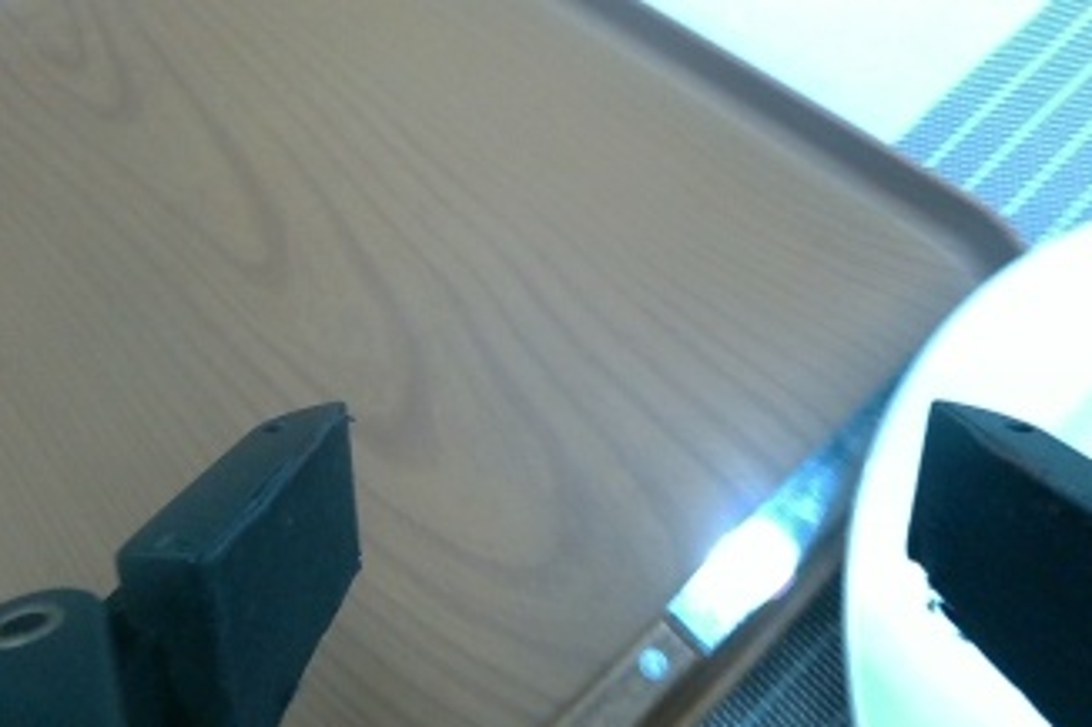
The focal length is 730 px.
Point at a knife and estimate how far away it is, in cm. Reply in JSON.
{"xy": [765, 551], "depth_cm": 17.0}
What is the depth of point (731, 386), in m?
0.187
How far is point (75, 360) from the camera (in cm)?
21.2
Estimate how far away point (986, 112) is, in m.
0.221
